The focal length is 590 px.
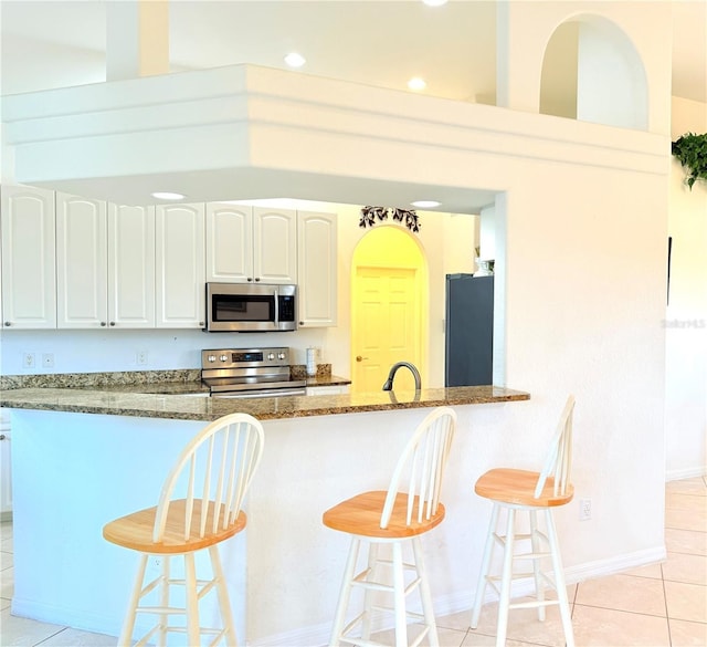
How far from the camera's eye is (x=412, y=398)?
2.58 meters

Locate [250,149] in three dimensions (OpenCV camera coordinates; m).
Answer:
(-0.39, -0.65, 2.22)

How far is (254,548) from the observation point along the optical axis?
92.8 inches

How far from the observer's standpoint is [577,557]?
3.06 m

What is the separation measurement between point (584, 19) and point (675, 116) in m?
2.31

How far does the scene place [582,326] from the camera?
3064mm

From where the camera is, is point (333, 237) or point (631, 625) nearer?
point (631, 625)

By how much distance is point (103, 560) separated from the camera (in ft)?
8.50

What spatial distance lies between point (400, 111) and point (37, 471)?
2276 millimetres

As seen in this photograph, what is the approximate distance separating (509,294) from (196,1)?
233cm

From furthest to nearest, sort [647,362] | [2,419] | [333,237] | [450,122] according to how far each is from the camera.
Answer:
[333,237]
[2,419]
[647,362]
[450,122]

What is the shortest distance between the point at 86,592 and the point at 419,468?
1567mm

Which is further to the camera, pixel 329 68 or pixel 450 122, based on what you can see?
pixel 329 68

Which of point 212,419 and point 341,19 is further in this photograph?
point 341,19

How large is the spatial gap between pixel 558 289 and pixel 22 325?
3442 mm

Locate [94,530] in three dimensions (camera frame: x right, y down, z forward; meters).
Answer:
(-1.13, 0.90, 2.60)

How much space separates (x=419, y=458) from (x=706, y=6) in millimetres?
3169

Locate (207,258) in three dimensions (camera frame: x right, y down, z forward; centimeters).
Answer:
(-112, -50, 455)

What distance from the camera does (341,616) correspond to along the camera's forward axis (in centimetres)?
205

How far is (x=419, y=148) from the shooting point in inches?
102

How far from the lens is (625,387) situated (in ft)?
10.5

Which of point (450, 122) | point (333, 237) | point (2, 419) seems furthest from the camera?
point (333, 237)

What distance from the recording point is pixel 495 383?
2.96 metres
